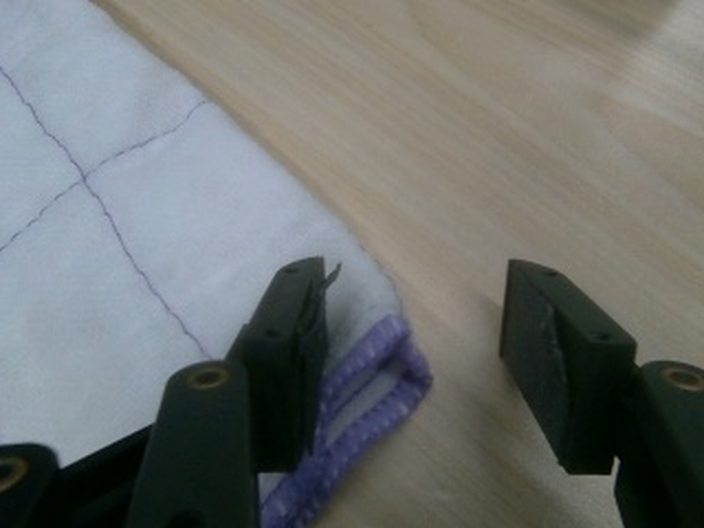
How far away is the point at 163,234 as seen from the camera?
12.4 cm

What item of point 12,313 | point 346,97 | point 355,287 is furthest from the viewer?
point 346,97

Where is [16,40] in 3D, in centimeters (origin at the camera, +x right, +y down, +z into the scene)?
(-10.6, -7.1, 15.4)

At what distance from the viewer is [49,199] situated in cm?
13.1

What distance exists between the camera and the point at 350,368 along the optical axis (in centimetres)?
8.6

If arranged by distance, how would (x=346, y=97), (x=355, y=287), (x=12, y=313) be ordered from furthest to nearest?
(x=346, y=97) → (x=12, y=313) → (x=355, y=287)

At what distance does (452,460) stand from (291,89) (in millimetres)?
112

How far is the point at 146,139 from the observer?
5.34 inches

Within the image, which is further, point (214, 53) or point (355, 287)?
point (214, 53)

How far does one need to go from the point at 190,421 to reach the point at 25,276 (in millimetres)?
92

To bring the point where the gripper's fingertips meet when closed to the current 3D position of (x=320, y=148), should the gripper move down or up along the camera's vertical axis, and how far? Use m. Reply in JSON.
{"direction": "up", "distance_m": 0.039}

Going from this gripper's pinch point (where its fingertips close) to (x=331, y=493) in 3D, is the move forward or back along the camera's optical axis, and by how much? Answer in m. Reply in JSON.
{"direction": "back", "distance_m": 0.023}

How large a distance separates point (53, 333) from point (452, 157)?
11.0 cm

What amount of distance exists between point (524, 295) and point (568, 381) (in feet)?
0.064

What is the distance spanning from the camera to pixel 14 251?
126 mm

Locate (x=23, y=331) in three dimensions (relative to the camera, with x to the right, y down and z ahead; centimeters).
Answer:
(-7.9, 1.6, 11.7)

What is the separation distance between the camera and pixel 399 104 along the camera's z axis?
0.140 meters

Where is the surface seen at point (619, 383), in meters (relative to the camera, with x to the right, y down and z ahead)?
(0.038, 0.017, 0.066)

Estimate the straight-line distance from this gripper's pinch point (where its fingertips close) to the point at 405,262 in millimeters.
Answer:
10

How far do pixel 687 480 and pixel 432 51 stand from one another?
134 mm

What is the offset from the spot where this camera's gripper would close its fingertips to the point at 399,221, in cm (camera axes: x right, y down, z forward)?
(-0.1, -1.8, 1.3)

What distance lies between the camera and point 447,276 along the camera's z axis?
4.63 inches

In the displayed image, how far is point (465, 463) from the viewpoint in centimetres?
10.0

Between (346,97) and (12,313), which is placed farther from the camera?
(346,97)

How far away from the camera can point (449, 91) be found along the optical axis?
0.141m

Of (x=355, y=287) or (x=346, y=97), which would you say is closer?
(x=355, y=287)

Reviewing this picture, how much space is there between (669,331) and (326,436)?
83 mm
